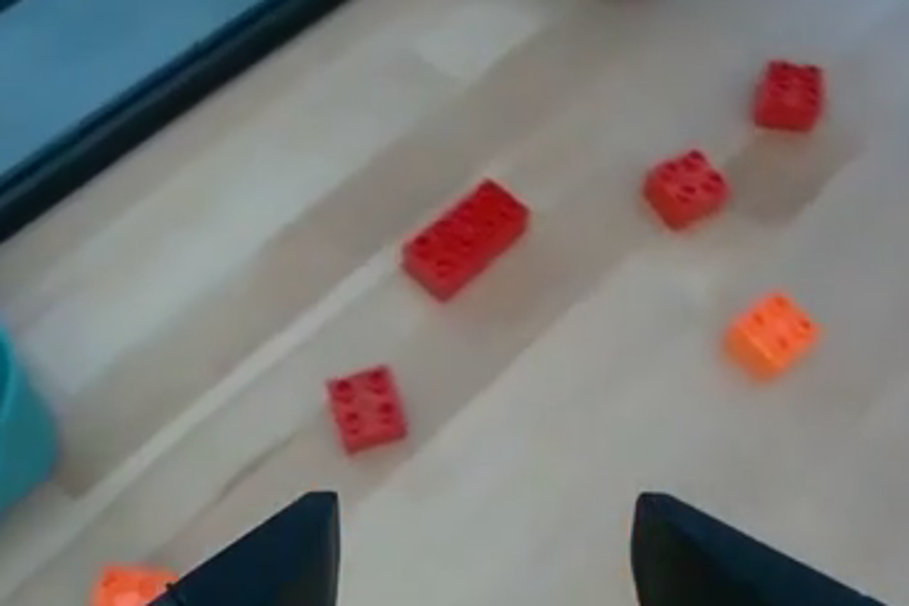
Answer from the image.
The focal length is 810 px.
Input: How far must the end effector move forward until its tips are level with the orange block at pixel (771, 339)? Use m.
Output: Approx. 0.28 metres.
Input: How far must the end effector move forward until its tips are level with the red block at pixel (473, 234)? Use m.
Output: Approx. 0.32 metres.
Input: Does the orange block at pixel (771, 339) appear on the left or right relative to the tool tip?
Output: Right.
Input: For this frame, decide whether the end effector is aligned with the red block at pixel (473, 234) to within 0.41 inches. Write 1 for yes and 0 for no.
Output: 0
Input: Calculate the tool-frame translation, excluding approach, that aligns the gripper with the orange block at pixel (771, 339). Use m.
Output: 0.17 metres right, then 0.05 metres down.
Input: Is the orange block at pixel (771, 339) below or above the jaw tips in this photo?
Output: Above.
